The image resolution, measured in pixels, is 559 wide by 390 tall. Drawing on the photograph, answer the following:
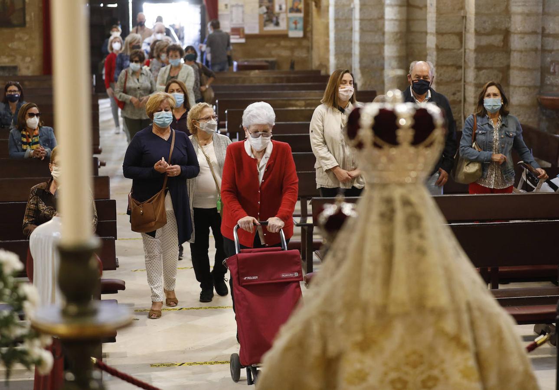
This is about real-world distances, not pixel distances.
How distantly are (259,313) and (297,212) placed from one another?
16.6 feet

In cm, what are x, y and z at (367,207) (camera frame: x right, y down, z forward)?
(22, 3, 210)

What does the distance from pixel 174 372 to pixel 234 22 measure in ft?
57.8

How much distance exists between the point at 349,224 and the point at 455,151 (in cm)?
479

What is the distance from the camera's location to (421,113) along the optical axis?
213 centimetres

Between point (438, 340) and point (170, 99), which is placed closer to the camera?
point (438, 340)

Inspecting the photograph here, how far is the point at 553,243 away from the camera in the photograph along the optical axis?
5281mm

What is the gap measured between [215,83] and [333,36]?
2.69 meters

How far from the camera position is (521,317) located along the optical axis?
4605 mm

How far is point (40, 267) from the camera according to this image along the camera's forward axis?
3857 mm

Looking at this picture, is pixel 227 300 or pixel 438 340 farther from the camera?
pixel 227 300

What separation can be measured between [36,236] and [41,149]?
4.01m

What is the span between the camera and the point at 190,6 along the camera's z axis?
23438 mm

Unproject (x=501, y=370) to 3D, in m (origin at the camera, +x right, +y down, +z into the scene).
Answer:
(0.56, 0.45, 2.17)

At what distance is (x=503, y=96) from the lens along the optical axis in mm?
6496

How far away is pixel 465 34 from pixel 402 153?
8722 millimetres

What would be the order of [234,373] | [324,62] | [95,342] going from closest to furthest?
1. [95,342]
2. [234,373]
3. [324,62]

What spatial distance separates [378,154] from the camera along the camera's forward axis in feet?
6.91

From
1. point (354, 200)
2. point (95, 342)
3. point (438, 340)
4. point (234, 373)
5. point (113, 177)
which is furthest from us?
point (113, 177)

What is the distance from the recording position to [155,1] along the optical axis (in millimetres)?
23375

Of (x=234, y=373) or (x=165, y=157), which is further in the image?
(x=165, y=157)

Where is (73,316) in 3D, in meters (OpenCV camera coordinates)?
(-0.35, 0.21, 1.46)

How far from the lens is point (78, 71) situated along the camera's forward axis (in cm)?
136
